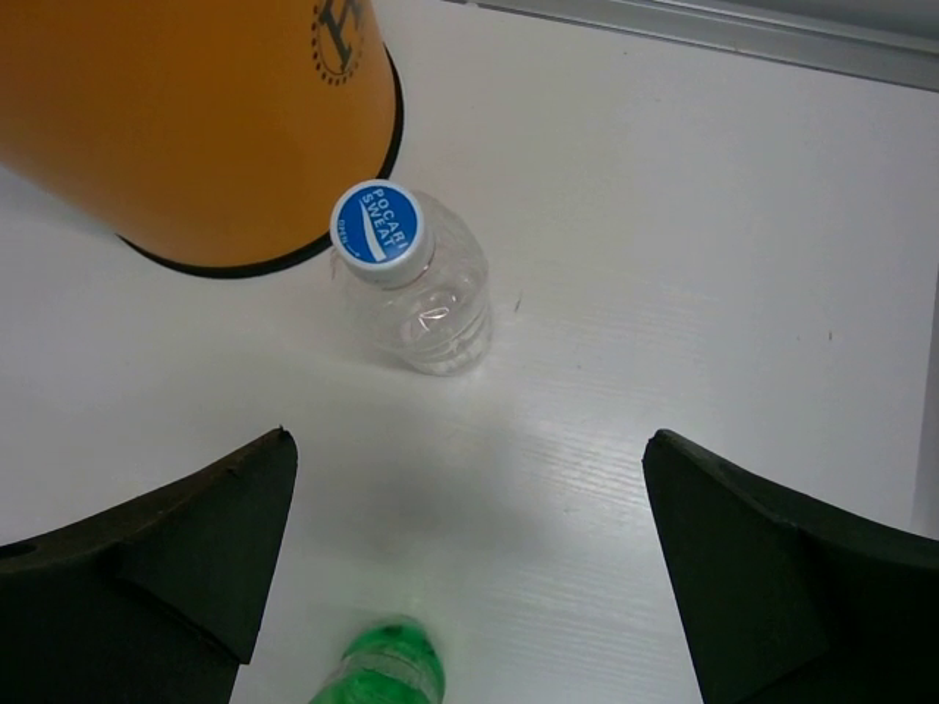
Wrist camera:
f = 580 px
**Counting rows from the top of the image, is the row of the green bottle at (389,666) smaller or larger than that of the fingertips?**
Larger

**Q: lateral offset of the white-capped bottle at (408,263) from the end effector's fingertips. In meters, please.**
Left 0.018 m

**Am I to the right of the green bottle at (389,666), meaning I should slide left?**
Yes

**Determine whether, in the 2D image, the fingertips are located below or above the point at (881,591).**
Above

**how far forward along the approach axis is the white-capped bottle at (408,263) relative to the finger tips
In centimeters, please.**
5.6 cm

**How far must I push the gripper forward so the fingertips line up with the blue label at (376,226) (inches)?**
2.4 in

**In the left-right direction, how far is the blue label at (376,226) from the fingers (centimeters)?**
Left 2.8 cm

